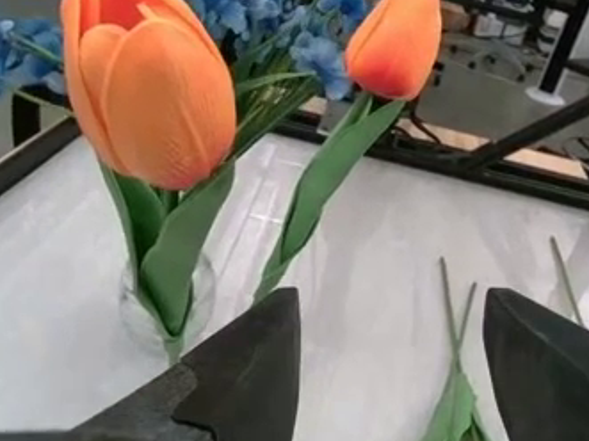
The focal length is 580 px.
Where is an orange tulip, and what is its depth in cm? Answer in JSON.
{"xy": [146, 70], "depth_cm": 10.5}
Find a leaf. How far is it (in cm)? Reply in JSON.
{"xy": [169, 258], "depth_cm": 16.6}
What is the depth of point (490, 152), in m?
0.847
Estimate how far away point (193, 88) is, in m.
0.112
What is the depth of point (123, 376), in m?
0.434
